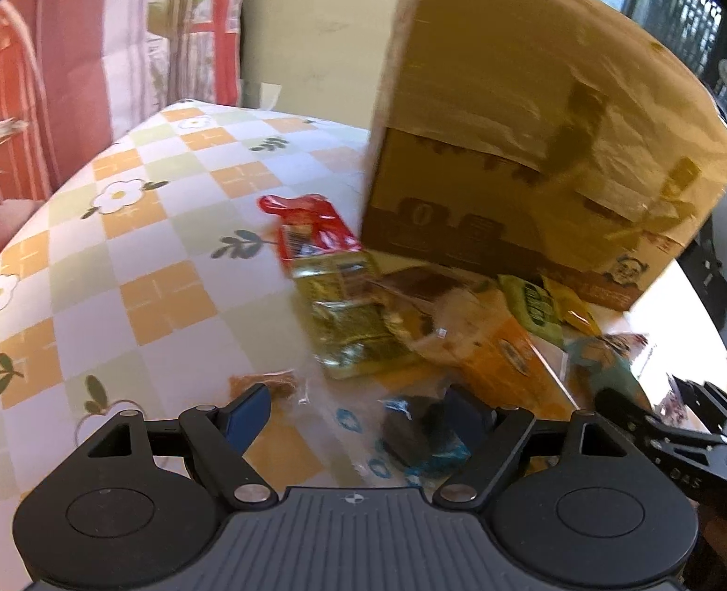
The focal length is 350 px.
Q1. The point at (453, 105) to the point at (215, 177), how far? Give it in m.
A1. 0.223 metres

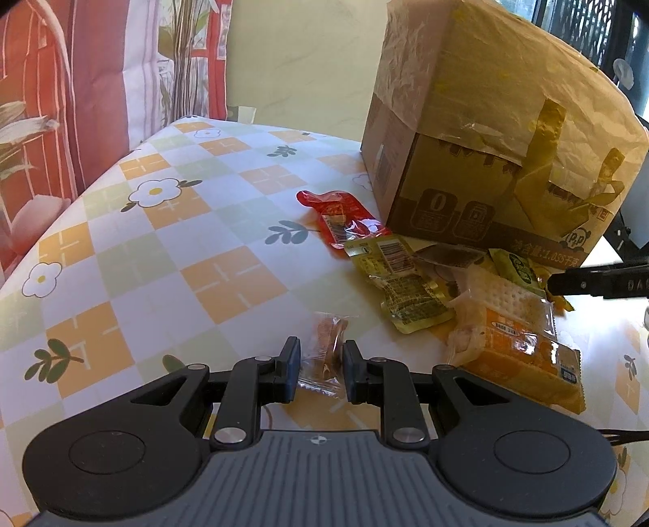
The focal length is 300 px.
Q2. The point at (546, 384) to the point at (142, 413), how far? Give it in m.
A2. 0.212 metres

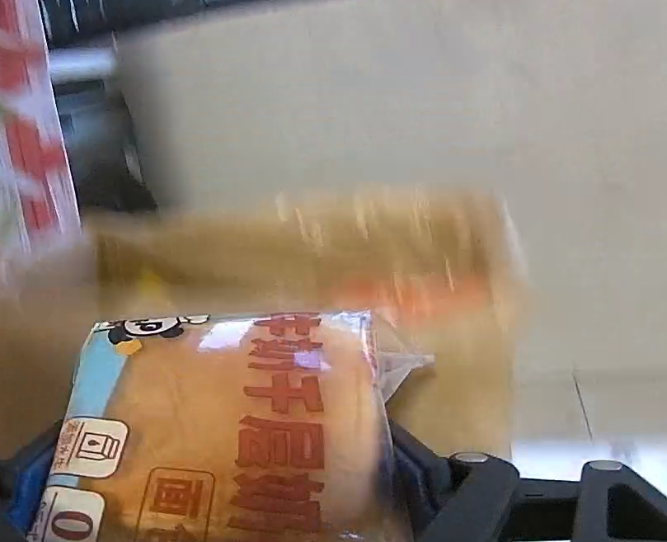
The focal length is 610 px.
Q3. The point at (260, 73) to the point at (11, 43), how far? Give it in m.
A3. 0.764 metres

